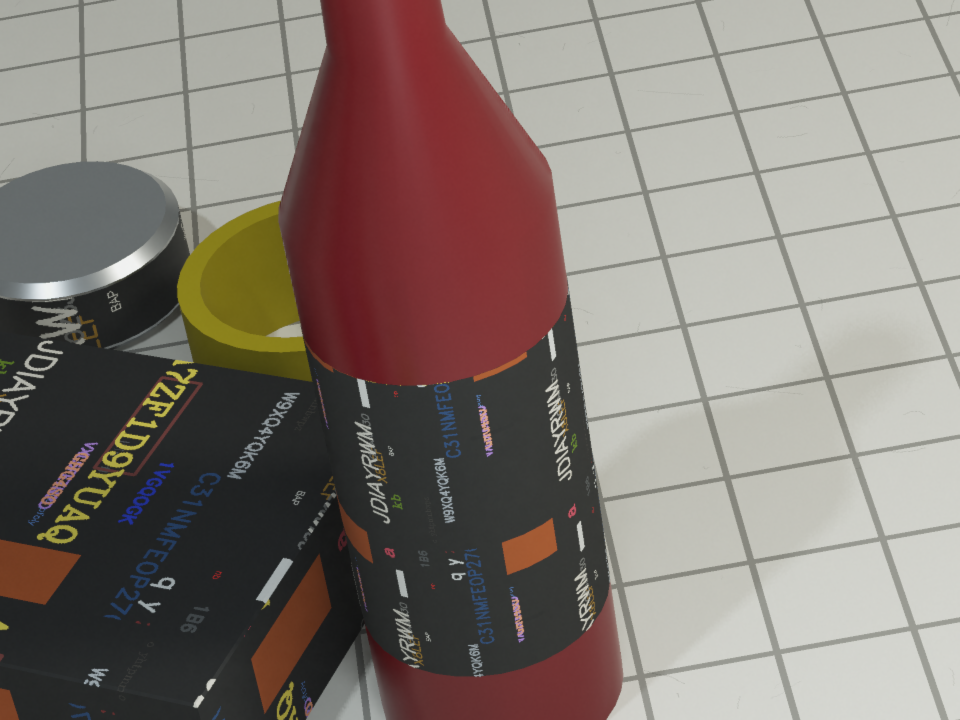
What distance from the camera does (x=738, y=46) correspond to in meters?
1.199

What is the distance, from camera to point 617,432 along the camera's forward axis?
3.341 ft

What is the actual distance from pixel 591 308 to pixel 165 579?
0.772 ft

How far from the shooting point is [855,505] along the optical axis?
97.3cm

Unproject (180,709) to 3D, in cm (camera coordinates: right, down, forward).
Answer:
(-8.6, 10.1, 86.1)

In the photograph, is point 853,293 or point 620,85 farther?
point 620,85

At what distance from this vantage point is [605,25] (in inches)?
48.24

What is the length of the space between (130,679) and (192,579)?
0.144 feet

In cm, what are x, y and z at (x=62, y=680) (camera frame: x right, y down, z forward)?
(-12.2, 9.4, 87.5)

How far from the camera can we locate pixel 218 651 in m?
0.874

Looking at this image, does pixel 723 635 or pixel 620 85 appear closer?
pixel 723 635

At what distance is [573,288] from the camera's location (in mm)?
1086

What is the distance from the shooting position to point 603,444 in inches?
39.93

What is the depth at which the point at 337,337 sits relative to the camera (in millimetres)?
809

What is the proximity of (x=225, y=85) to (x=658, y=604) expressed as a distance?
375mm

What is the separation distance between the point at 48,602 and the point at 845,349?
30.1 cm

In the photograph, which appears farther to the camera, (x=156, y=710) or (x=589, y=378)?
(x=589, y=378)

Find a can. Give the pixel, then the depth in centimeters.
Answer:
[89,253], 108.3 centimeters
